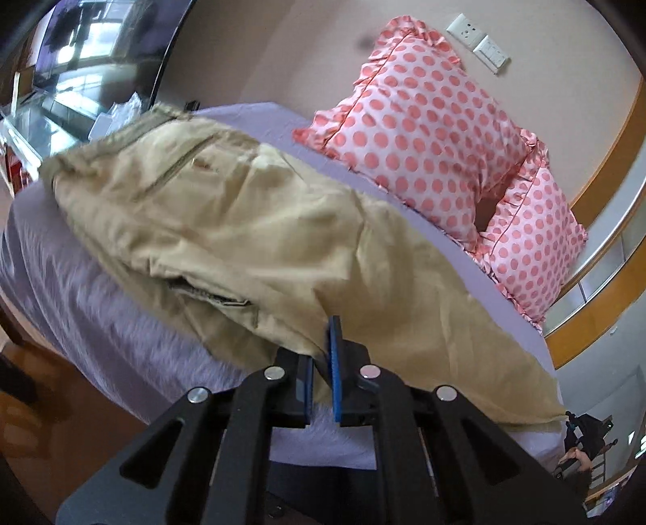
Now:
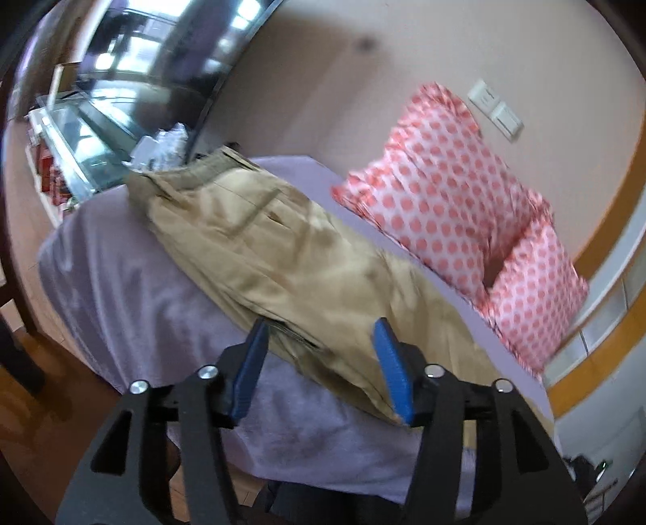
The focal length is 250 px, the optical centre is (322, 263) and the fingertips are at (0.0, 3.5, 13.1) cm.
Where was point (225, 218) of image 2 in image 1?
[139, 178]
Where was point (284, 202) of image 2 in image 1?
[219, 147]
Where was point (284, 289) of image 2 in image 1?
[186, 241]
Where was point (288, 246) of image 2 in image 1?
[213, 195]
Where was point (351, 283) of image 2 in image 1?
[299, 230]
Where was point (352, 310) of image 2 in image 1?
[294, 264]
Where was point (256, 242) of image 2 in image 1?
[171, 197]
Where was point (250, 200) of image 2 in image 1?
[174, 152]
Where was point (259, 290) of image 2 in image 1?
[148, 246]
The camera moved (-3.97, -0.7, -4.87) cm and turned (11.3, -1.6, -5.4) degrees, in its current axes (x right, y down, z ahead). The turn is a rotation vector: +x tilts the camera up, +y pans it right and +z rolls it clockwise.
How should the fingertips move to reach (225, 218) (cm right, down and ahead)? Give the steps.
Same point in image 1: (139, 178)
Lens distortion: too large to triangulate
Estimated depth ~ 19.6 cm
Right of the camera ~ -8.1 cm
Down from the camera ~ -3.7 cm
From the fingertips = (right, down, depth) - fingertips = (-8.1, -3.7, 19.6) - (0.0, 3.5, 13.1) = (-8.1, -7.2, 6.5) cm
Between the fingers? no
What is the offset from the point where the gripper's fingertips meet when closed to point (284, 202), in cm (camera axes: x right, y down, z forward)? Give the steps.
Same point in image 1: (219, 147)
Lens distortion: too large to triangulate
Estimated depth ~ 26.5 cm
Right of the camera ~ -4.2 cm
Down from the camera ~ -6.6 cm
From the fingertips = (right, down, depth) - fingertips = (-4.2, -6.6, 26.5) - (0.0, 3.5, 13.1) = (-4.2, -10.1, 13.4) cm
Between the fingers? no
